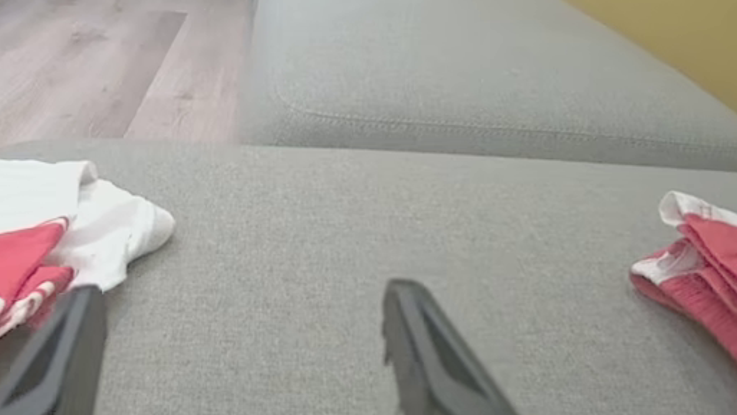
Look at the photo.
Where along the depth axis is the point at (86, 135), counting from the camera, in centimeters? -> 133.9
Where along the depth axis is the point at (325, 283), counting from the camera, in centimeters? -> 36.8
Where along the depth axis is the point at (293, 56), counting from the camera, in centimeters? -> 84.3
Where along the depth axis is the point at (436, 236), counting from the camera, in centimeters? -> 42.5
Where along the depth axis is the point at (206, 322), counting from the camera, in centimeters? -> 32.9
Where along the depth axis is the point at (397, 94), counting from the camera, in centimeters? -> 75.2
